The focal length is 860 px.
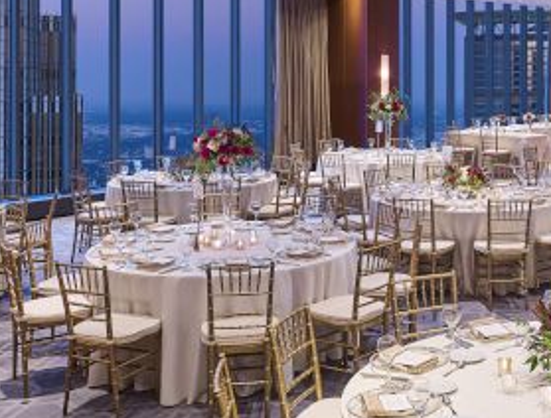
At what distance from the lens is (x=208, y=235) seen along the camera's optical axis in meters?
6.39

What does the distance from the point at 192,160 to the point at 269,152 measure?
21.2 ft

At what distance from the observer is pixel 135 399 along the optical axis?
592cm

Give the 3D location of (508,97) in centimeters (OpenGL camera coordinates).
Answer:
(609, 290, -2197)

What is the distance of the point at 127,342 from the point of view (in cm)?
550

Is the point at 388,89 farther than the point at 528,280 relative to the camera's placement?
Yes

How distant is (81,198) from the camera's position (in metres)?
11.1

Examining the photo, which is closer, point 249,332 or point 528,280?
point 249,332

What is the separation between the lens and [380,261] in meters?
7.05

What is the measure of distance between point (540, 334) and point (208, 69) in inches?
494

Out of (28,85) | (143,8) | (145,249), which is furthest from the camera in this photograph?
(28,85)

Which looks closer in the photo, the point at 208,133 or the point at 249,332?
the point at 249,332

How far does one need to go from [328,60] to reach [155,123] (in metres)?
3.37

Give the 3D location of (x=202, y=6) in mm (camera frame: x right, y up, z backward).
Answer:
(-1249, 3480, -14910)

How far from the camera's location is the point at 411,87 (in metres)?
17.3

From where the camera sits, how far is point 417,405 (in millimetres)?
3190

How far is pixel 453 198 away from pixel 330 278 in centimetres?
278

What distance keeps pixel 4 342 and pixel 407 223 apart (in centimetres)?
369

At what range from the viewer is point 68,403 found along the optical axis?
5663mm

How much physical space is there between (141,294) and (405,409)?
3.06 meters

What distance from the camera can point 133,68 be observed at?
1423cm

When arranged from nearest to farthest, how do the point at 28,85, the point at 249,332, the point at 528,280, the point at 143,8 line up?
the point at 249,332, the point at 528,280, the point at 143,8, the point at 28,85

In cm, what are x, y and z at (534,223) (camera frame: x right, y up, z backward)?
(251, -16, -822)
